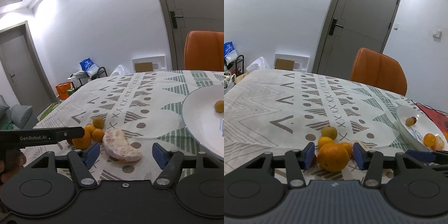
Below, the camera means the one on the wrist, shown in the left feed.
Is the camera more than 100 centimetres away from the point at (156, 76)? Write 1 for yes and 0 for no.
0

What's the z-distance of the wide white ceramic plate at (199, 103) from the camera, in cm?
approx. 21.3 centimetres

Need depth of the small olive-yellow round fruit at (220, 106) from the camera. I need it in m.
approx. 0.184 metres

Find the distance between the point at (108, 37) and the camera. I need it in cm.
approx. 163.5 centimetres

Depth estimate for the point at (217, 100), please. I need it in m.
approx. 0.207 metres

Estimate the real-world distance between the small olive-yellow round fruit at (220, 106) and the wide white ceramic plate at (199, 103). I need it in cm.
approx. 4.7 centimetres

